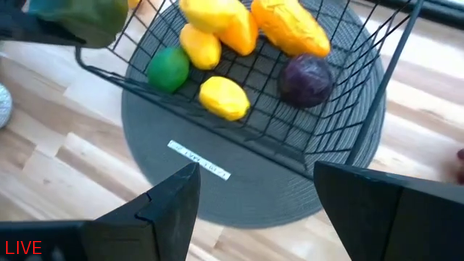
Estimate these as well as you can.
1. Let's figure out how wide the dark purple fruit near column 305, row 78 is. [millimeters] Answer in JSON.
{"result_mm": 64}
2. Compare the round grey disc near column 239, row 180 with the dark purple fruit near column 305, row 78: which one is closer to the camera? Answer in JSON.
{"result": "dark purple fruit"}
